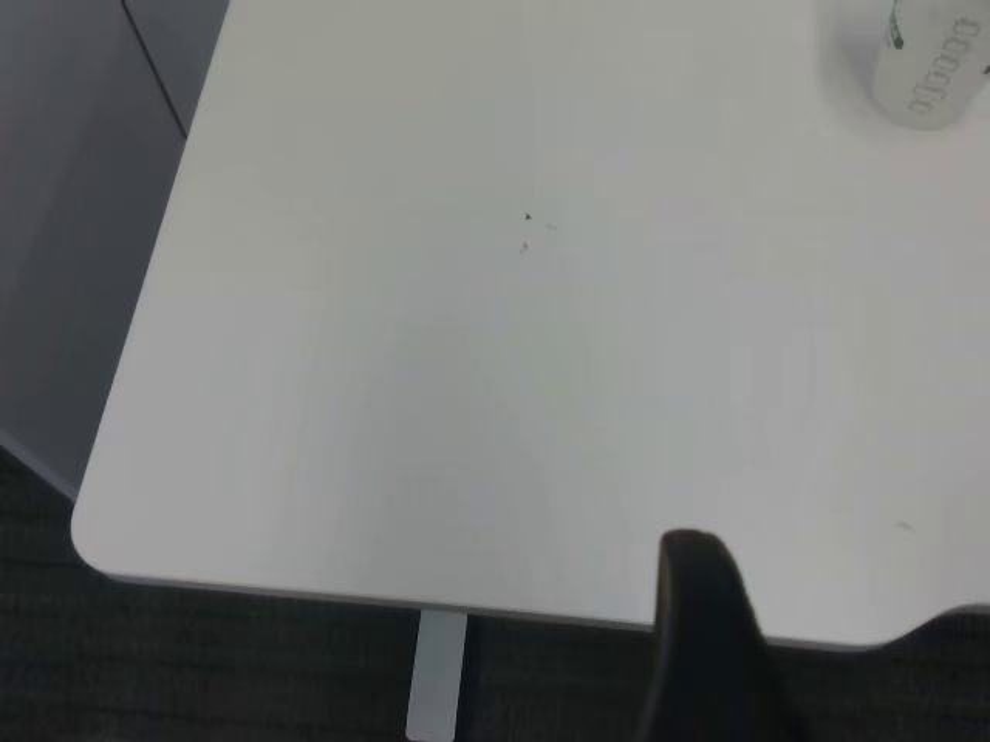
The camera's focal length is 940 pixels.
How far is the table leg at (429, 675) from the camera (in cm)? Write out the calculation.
Physical size ≈ 6.6 cm
Endpoints: (413, 674), (459, 679)
Size in the image = √((459 - 413)² + (679 - 674)²) = 46 px
Distance = focal length × physical size / size in the image = 940 × 6.6 / 46 = 134.9 cm
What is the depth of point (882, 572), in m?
0.479
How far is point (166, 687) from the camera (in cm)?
138.2
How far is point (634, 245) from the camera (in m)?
0.571
